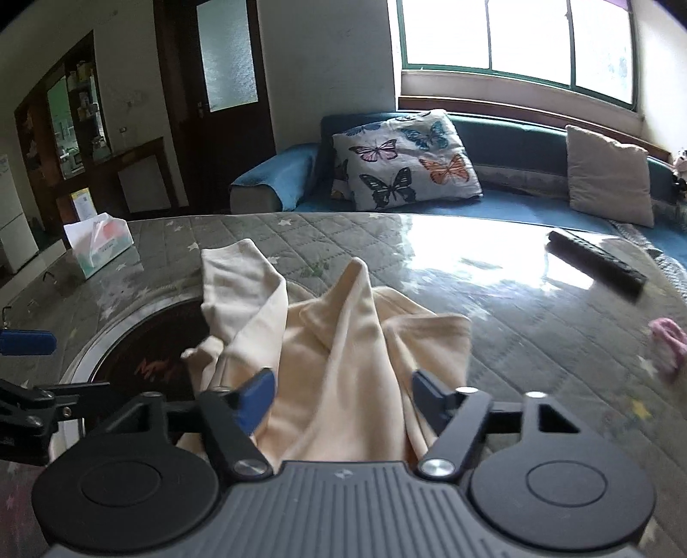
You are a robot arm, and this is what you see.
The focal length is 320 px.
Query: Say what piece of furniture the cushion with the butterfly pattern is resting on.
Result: The butterfly-patterned cushion is resting on the blue sofa.
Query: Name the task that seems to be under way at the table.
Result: Handling or folding a beige cloth
Query: am i right that the spot at pixel 487,169 is further from camera than the tissue box at 101,245
Return a boolean.
Result: true
Query: From this vantage point, how far off is the black remote at 597,262? Tell me briefly.
Result: Approximately 0.32 metres.
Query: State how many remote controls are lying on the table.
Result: There is one remote control on the table.
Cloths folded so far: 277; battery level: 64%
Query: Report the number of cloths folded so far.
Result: So far, 277 cloths have been folded.
